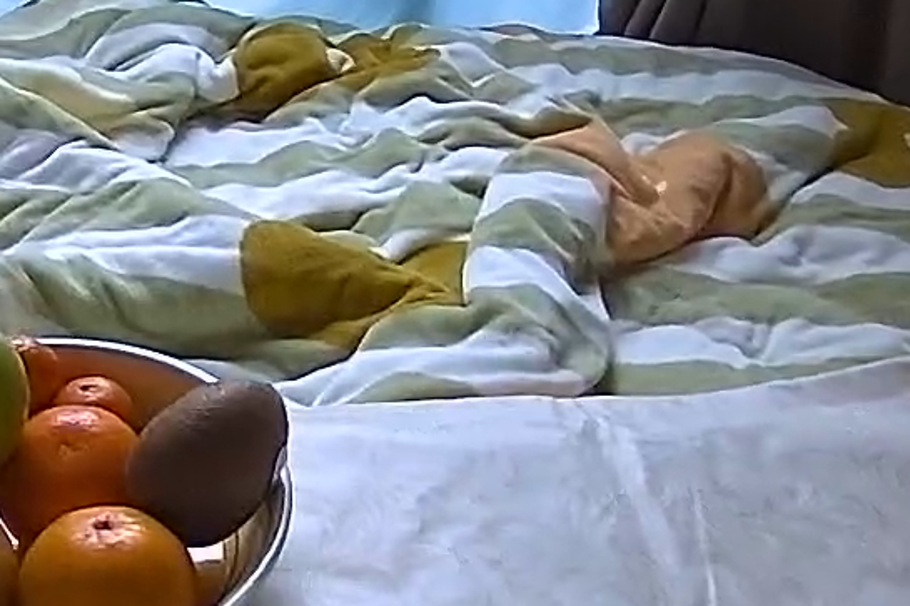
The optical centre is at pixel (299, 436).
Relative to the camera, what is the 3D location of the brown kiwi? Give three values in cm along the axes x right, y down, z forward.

(-2.6, -0.9, 40.3)

